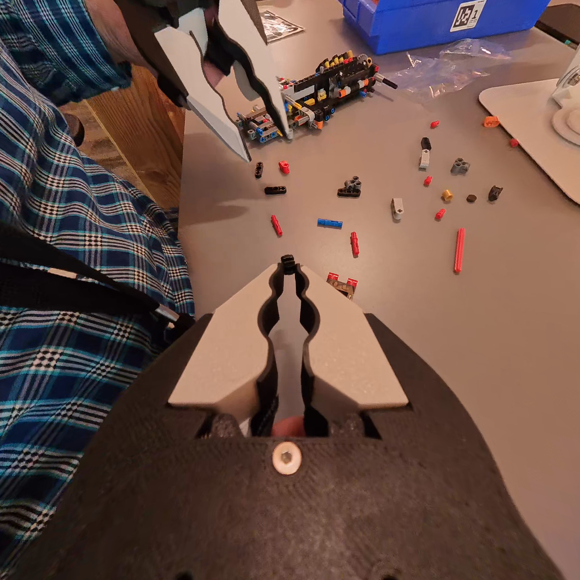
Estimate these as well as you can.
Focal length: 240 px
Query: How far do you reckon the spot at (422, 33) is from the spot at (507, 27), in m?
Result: 0.146 m
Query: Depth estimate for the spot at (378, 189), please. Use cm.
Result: 25.5 cm
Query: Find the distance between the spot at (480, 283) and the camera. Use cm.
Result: 19.8 cm
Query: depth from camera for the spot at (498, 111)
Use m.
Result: 0.298 m
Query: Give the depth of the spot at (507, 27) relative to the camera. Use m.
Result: 0.391 m
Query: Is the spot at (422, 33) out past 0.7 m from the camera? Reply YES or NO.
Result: NO
